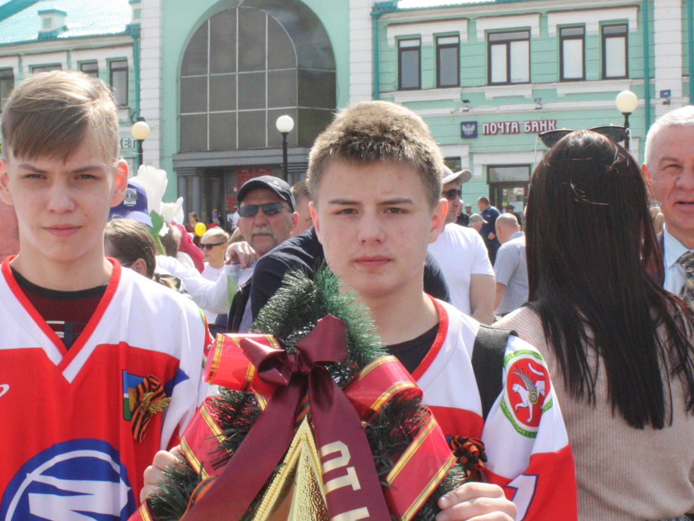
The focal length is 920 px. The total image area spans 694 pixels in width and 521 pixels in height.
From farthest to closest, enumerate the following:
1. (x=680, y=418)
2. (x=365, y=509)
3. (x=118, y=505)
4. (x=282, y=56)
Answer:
1. (x=282, y=56)
2. (x=680, y=418)
3. (x=118, y=505)
4. (x=365, y=509)

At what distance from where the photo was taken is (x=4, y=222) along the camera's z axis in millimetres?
2985

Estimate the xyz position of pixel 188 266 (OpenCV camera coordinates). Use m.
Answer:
(-1.28, 0.05, 7.35)

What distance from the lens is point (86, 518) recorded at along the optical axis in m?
2.11

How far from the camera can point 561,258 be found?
8.65 feet

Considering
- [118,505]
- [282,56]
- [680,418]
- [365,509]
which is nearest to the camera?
[365,509]

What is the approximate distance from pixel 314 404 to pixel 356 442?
0.28ft

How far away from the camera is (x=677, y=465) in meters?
2.57

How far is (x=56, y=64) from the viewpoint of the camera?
27368 millimetres

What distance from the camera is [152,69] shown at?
2626 cm

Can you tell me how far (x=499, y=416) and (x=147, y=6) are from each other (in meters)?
26.1

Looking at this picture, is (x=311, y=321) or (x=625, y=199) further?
(x=625, y=199)

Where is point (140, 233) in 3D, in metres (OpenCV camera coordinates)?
(-1.06, -0.14, 4.63)

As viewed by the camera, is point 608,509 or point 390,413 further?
point 608,509

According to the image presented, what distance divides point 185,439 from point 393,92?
922 inches

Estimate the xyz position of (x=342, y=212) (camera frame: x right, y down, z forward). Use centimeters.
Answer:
(-1, -11, 213)

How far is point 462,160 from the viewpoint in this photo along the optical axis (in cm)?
2417

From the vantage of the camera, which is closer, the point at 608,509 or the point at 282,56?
the point at 608,509

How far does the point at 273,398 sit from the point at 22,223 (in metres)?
1.11

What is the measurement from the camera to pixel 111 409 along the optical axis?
218 centimetres

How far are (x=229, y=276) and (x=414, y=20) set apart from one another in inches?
751

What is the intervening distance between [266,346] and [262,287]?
2.33 metres

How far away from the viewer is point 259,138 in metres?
25.6
